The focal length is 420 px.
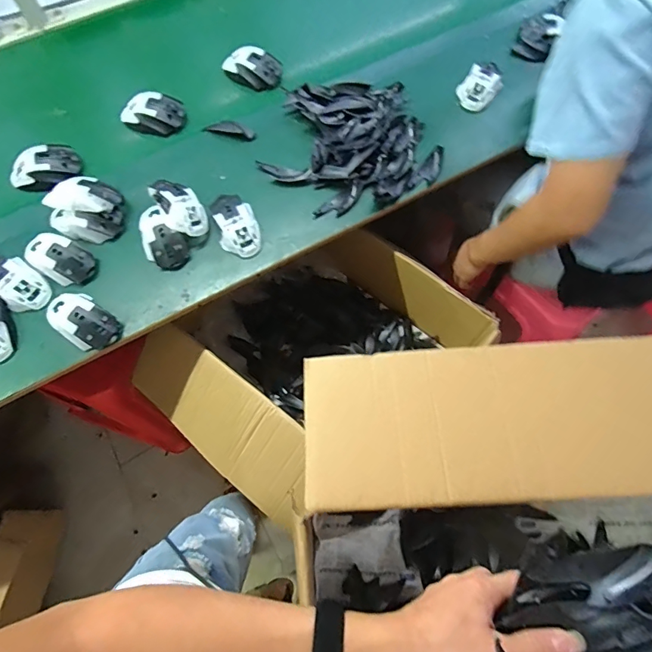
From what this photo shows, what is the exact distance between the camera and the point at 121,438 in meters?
1.32

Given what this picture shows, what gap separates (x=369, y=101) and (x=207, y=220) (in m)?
0.38

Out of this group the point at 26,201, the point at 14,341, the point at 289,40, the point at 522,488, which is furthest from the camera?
the point at 289,40

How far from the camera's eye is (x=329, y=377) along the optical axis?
52.9 centimetres

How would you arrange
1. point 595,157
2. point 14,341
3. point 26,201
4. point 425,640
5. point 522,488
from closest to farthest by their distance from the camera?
1. point 425,640
2. point 522,488
3. point 595,157
4. point 14,341
5. point 26,201

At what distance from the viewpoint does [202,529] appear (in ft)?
2.05

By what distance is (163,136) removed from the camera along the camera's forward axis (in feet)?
2.60

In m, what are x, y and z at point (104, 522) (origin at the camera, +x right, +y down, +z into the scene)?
(-0.655, 0.581, 1.255)

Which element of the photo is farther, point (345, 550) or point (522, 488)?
point (345, 550)

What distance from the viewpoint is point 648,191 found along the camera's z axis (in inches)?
24.48

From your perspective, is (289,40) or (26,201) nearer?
(26,201)

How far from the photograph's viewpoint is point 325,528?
0.56 m

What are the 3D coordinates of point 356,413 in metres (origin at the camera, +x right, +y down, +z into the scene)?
(0.036, 0.104, 0.508)

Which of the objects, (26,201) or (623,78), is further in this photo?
(26,201)

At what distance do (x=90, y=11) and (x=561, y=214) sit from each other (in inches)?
40.93

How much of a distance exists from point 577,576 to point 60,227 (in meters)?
0.81

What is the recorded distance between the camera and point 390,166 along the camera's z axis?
753mm

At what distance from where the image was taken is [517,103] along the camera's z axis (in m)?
0.91

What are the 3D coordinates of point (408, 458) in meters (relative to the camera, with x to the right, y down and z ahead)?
(0.091, 0.146, 0.470)

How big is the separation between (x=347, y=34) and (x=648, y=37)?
82.4 centimetres

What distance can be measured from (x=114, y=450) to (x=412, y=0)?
1.54 m

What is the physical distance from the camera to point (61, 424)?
4.193ft

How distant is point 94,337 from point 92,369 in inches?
10.18
